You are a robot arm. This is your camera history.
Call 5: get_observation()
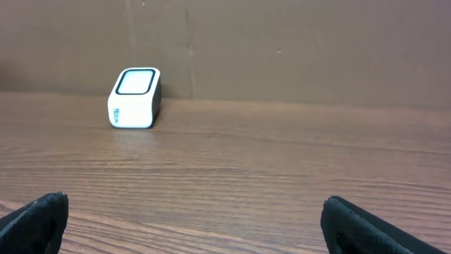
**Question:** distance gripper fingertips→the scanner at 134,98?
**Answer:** about 444 millimeters

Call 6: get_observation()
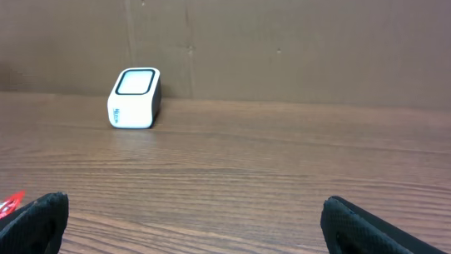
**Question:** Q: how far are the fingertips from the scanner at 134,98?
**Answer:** about 442 millimeters

